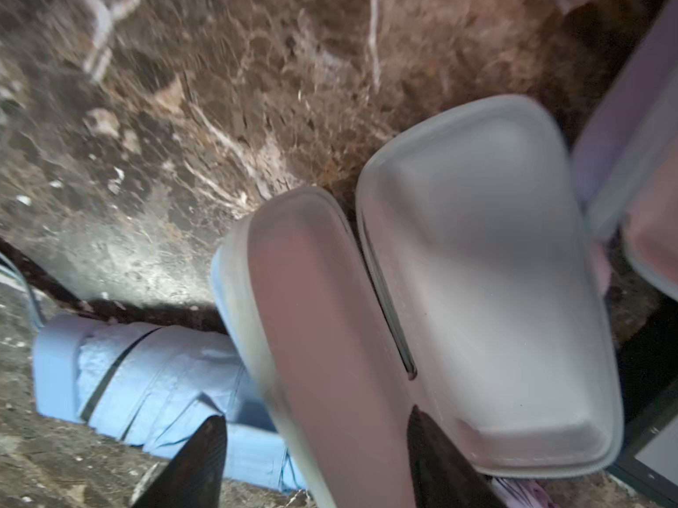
(1) Depth to the blue sleeve at pixel [167, 385], please. Answer in mm.
Solution: 132
(2) Tell me the depth offset from the surface at [27, 35] to the surface at [635, 292]. Answer in mm.
Solution: 51
(3) How far apart, point to point, are the blue sleeve at pixel [167, 385] and the surface at [258, 448]? Answer in mm.
Solution: 51
(4) What depth does the camera see the surface at [534, 45] at? Answer in mm.
Solution: 148
(5) please estimate depth for the surface at [513, 69]
Answer in mm.
Solution: 150
(6) How far is the surface at [534, 45] from the surface at [395, 243]? Answer in mm.
Solution: 105
(7) what depth is the surface at [457, 133] at
Answer in mm.
Solution: 147
(8) Determine whether the surface at [258, 448] is positioned farther from the camera than the surface at [395, 243].
Solution: No.
